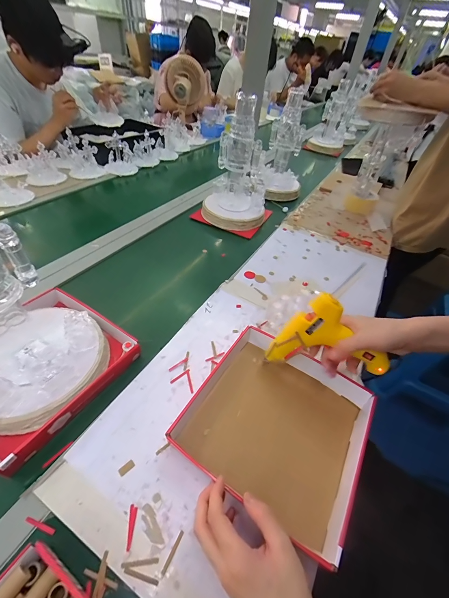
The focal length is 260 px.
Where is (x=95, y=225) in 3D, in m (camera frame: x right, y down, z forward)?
(-0.603, -0.343, 1.207)

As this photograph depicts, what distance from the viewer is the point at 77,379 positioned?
39.5cm

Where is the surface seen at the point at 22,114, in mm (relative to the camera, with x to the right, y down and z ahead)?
(-822, -752, 1052)

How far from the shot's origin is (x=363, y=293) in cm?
68.3

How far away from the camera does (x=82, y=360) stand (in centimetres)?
41.6

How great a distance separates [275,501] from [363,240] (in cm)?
78.4

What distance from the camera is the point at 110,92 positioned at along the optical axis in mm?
1081

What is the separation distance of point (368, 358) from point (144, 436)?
1.147 ft

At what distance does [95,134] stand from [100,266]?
794 millimetres

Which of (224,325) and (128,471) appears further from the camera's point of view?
(224,325)

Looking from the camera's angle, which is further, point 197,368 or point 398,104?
point 398,104

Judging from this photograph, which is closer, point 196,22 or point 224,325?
point 224,325

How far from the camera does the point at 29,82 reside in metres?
1.05

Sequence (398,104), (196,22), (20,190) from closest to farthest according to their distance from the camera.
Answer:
(398,104) → (20,190) → (196,22)

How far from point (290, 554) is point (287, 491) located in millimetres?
97

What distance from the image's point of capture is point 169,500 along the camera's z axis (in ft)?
1.10

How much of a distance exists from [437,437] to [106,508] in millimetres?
1521

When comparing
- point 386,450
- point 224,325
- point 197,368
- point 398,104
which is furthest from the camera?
point 386,450

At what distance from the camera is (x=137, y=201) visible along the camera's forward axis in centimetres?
119.4

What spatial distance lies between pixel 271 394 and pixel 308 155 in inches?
64.45

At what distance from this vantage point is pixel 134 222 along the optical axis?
821 millimetres

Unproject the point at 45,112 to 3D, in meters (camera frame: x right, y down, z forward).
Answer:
(-0.801, -0.834, 1.156)

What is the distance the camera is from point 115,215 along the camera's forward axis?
3.987 ft
